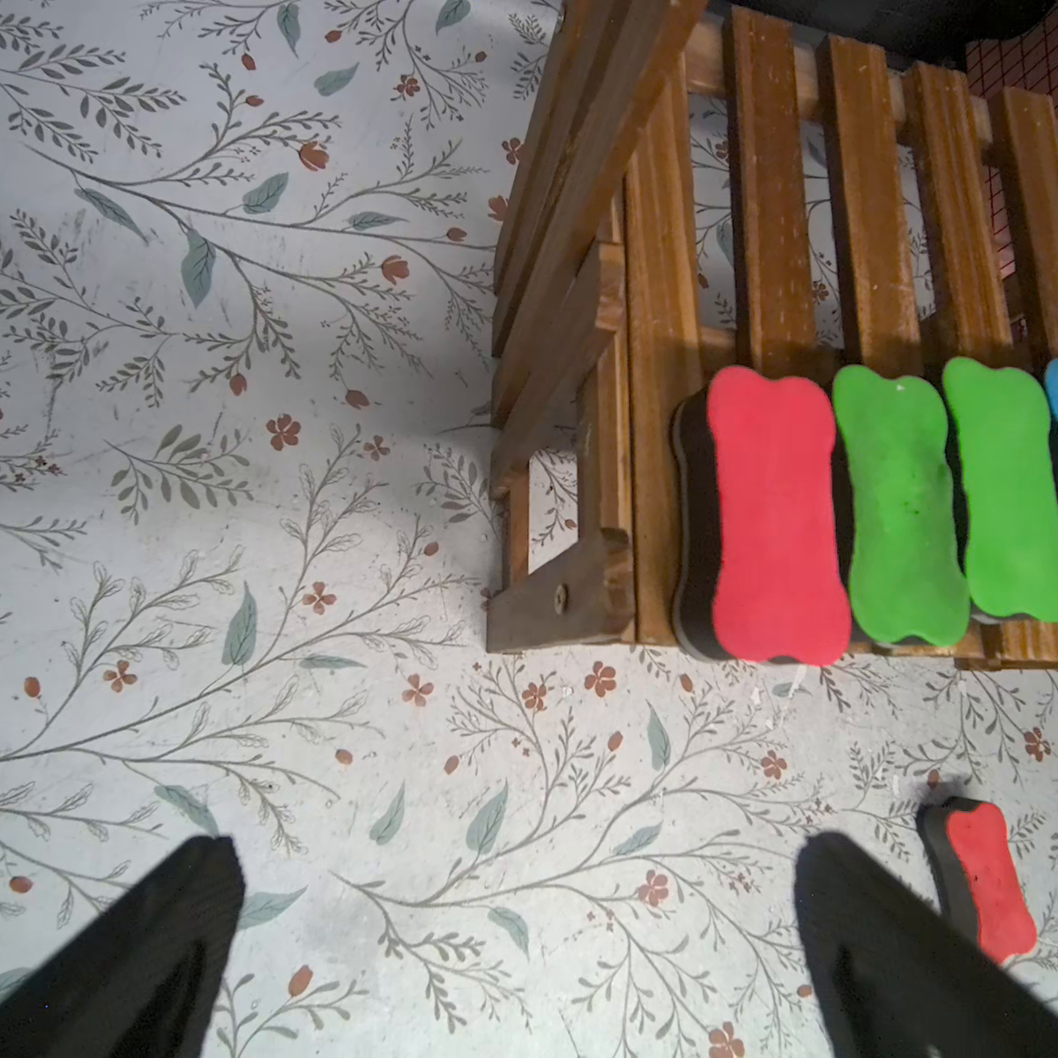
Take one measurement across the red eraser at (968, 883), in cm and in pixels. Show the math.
True size: about 4.0 cm
Endpoints: (940, 892), (1016, 869)
Size in the image = sqrt((1016 - 940)^2 + (892 - 869)^2) = 79 px
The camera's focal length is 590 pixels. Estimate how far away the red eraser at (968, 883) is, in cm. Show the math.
Depth = focal length * true size / size in the image = 590 * 4.0 / 79 = 29.9 cm
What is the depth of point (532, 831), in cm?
28.0
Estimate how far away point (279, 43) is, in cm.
33.5
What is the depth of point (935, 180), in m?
0.213
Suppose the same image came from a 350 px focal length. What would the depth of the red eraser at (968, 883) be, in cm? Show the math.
Depth = focal length * true size / size in the image = 350 * 4.0 / 79 = 17.7 cm
